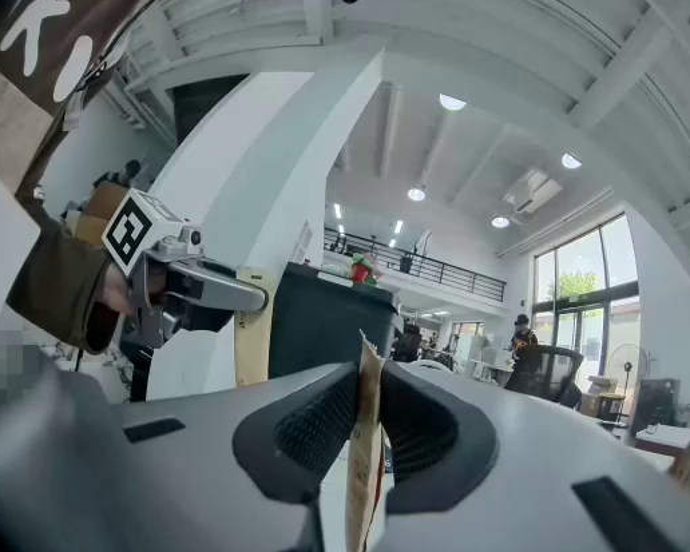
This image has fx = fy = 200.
Question: Looking at this photo, would you say the point at (428, 296) is nearer to the camera than the point at (214, 329)? True or false?
Answer: false

Question: Estimate how far from the lens the point at (518, 382) is.
Answer: about 74.3 centimeters

Question: What's the depth of the point at (278, 210) in this frame?
Answer: about 55.9 centimeters

Question: how far away is the point at (411, 239) from the camera in this shot
Answer: about 668.2 centimeters

Question: So which is further, the point at (281, 324) or the point at (471, 255)?
Answer: the point at (471, 255)

Question: If you measured straight from the point at (518, 382) to the point at (214, 329) with a ruler, what would you get?
Answer: about 123.8 centimeters

